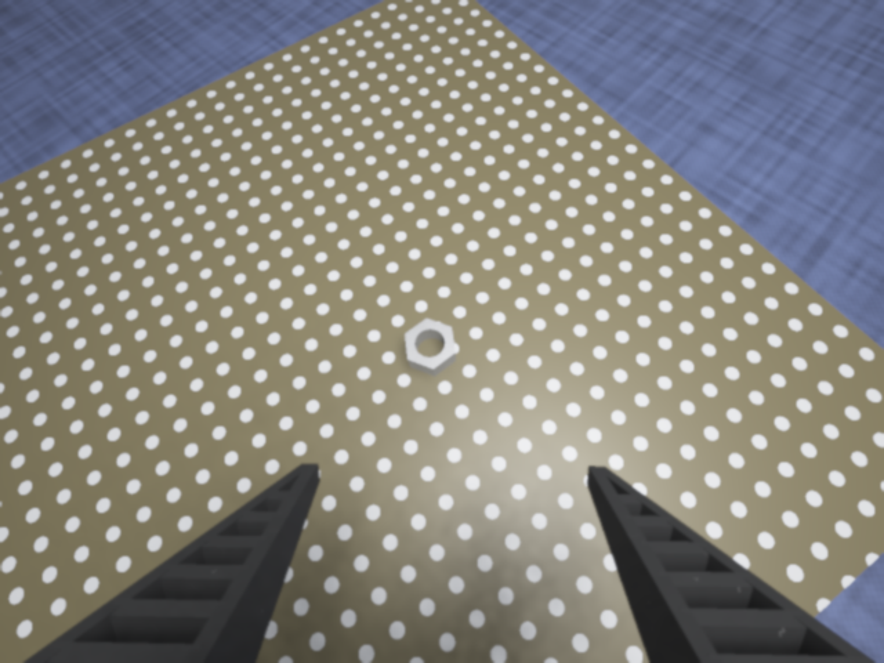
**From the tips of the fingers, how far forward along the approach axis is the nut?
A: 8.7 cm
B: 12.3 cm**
A

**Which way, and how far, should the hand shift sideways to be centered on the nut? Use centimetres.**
left: 1.2 cm

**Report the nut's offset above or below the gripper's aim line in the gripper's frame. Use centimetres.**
up: 0.4 cm

